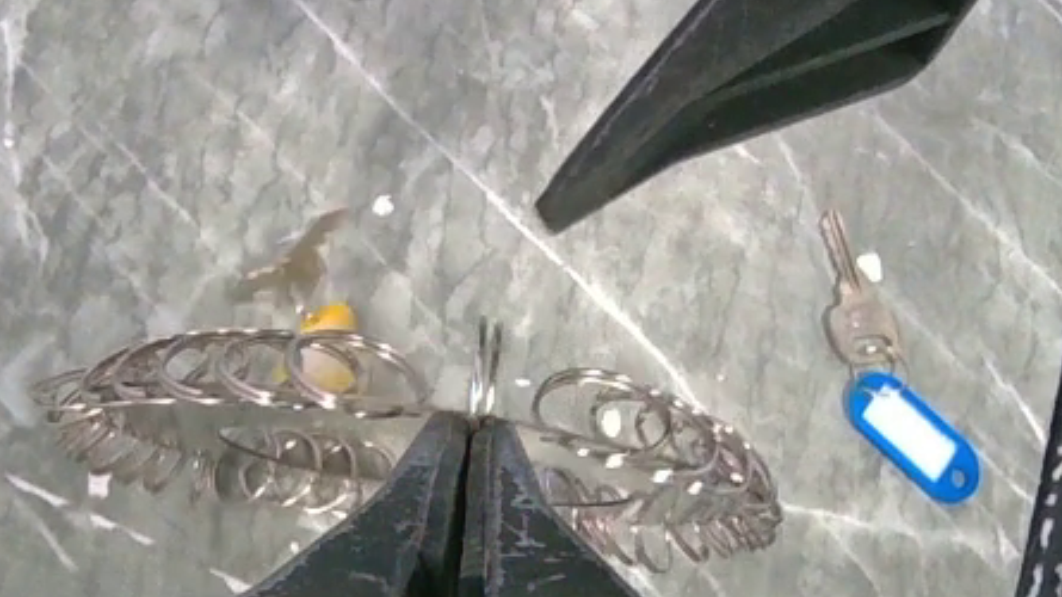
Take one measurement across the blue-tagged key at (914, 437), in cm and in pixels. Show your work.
Real span: about 4.9 cm
Opposite edges: (855, 380), (972, 492)
Apparent span = sqrt((972 - 855)^2 + (492 - 380)^2) = 162 px
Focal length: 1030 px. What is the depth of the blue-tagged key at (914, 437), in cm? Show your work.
Distance = focal length * real span / apparent span = 1030 * 4.9 / 162 = 31.2 cm
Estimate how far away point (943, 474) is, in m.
0.315
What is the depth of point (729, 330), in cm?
32.1
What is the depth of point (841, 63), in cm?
19.3
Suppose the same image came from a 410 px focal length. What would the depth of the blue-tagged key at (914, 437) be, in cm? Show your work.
Distance = focal length * real span / apparent span = 410 * 4.9 / 162 = 12.4 cm
